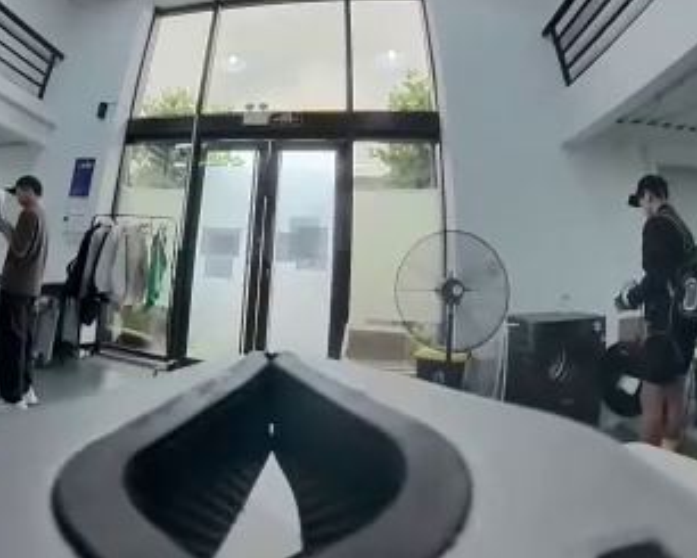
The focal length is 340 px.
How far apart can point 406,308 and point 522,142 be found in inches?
81.95

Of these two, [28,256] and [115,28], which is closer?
[28,256]

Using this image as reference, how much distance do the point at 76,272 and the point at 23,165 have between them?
1.960 meters

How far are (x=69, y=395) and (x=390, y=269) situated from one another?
305.0 centimetres

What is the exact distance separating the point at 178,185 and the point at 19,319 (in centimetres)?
222.5

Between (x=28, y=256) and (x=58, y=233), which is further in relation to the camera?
(x=58, y=233)

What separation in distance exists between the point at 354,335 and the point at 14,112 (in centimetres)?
446.2

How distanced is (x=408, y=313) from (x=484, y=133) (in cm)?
195.3

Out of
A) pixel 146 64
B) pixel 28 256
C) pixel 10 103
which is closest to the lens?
pixel 28 256

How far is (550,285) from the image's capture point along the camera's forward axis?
127.19 inches

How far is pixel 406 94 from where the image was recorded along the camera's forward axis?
340.6 centimetres

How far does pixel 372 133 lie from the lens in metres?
3.352

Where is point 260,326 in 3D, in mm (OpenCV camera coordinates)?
(-852, 498, 3420)

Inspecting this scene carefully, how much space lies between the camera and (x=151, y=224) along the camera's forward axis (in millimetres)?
3023

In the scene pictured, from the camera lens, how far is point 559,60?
3051mm

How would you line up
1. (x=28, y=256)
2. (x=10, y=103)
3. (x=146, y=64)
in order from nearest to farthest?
(x=28, y=256), (x=10, y=103), (x=146, y=64)

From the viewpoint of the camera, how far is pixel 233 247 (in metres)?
3.418

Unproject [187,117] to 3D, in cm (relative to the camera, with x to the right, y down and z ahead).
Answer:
(-180.1, -180.0, 329.6)

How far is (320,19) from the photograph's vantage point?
340.2 cm

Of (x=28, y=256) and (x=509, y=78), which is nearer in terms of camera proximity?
(x=28, y=256)

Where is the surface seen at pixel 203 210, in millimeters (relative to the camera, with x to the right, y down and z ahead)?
(-1537, -692, 3402)

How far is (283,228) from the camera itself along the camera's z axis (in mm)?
3426

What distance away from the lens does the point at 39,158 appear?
299.4 cm
